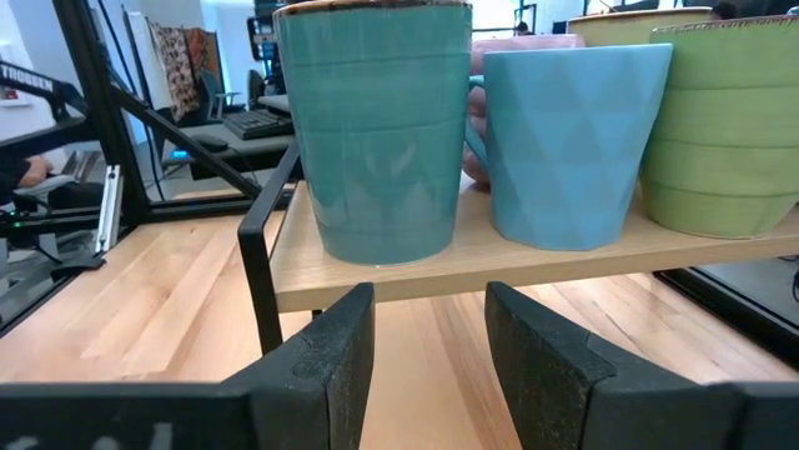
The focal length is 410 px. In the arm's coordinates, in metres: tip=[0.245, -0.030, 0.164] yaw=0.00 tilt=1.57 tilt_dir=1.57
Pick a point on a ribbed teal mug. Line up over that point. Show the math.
Ribbed teal mug: pixel (376, 125)
Going straight down, the gripper lands: below the image
Error right in the image ≈ -0.018 m
Error up in the image ≈ 0.086 m
Image right, in the arm's axes = (cos(yaw), sin(yaw)) = (cos(0.00), sin(0.00)) = (1.000, 0.000)
Image up, in the arm's axes = (-sin(yaw), cos(yaw)) = (0.000, 1.000)
Move = error right * image right + error up * image up = -0.018 * (1.000, 0.000) + 0.086 * (0.000, 1.000) = (-0.018, 0.086) m
Goal = tip + move = (0.245, -0.030) + (-0.018, 0.086) = (0.227, 0.056) m
Distance to move = sqrt((-0.018)^2 + 0.086^2) = 0.088 m
Lined up already (within 0.02 m)? 0.088 >= 0.02, so no
